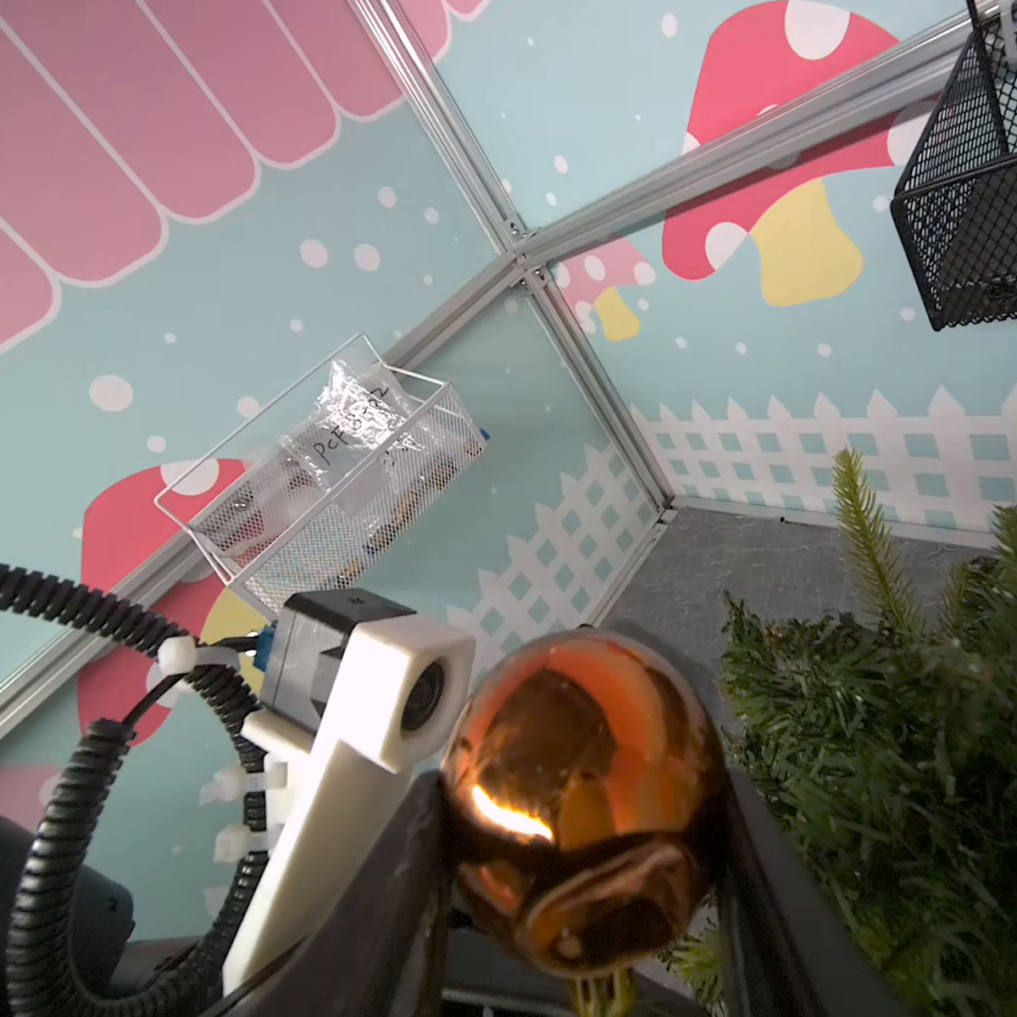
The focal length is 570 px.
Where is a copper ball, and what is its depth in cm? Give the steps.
Location: (580, 768)
Opposite edges: (458, 820), (723, 784)
Span in the image = √((723 - 458)² + (820 - 784)²) = 267 px
Physical span ≈ 3.8 cm
Distance from the camera = focal length · physical span / span in the image = 570 · 3.8 / 267 = 8.1 cm
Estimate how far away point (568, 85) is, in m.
0.606
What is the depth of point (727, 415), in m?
0.751
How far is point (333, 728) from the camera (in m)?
0.143
